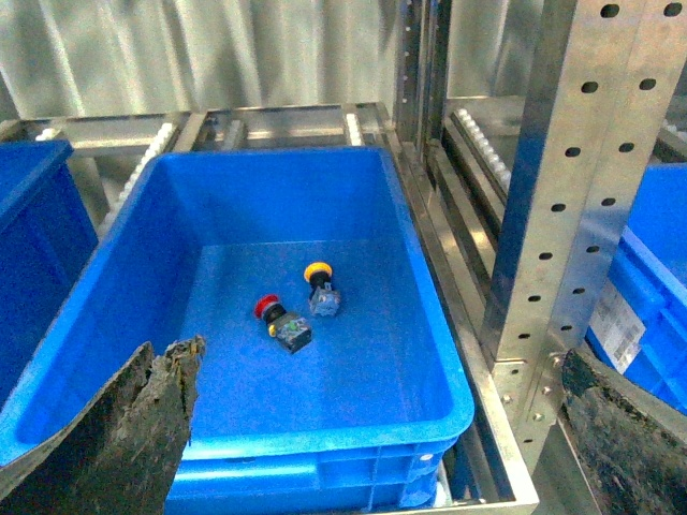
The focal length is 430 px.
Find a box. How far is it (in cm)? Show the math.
Location: (440, 377)
Edge pixels: (43, 339), (448, 326)
Apparent size = √((448 − 43)² + (339 − 326)²) = 405 px
Actual size ≈ 33.2 cm
Distance = focal length × actual size / apparent size = 430 × 33.2 / 405 = 35.2 cm
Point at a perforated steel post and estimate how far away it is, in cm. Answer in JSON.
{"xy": [568, 204], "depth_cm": 33.4}
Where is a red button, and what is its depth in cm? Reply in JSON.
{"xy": [281, 321], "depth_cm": 55.6}
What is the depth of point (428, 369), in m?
0.366
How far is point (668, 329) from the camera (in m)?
0.367
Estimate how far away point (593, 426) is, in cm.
8.8
